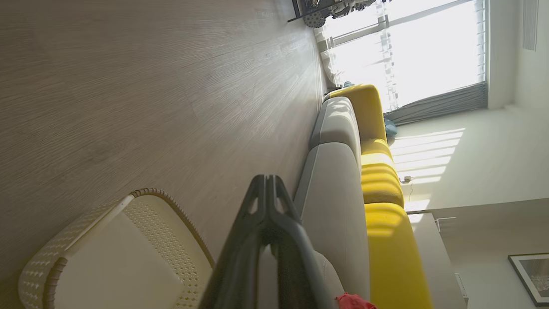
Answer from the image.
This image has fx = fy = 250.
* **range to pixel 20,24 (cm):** 39
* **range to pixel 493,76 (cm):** 333
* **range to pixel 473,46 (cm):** 331
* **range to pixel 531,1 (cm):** 273
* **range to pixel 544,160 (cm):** 235
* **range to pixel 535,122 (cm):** 296
